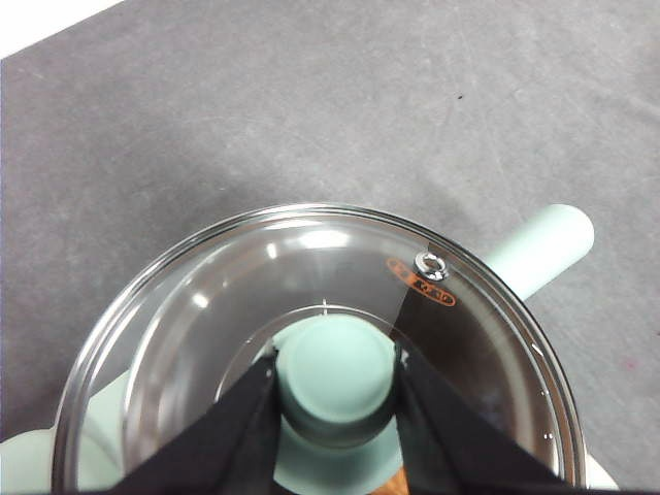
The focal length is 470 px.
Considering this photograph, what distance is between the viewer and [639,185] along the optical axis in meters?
0.407

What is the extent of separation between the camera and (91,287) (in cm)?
32.7

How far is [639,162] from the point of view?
41.8 centimetres

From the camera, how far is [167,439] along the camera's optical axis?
162 mm

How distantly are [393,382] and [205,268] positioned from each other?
9.3 centimetres

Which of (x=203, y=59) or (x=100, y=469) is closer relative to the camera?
(x=100, y=469)

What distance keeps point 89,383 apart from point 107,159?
0.887 feet

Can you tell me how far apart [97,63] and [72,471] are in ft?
1.248

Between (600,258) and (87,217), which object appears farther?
(600,258)

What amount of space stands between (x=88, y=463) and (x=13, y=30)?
41.2 cm

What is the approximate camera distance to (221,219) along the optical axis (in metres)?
0.358

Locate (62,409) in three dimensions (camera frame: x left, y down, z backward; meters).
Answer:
(0.084, 0.049, -0.143)

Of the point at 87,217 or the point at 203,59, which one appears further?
the point at 203,59

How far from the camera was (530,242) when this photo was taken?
0.788ft

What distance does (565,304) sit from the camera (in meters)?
0.354

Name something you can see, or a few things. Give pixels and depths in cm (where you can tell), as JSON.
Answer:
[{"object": "lid", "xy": [205, 331], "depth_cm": 17.7}, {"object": "potato", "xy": [397, 483]}]

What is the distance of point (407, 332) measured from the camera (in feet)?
0.601

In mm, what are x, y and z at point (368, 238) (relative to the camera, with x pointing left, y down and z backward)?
(-12, -4, -188)
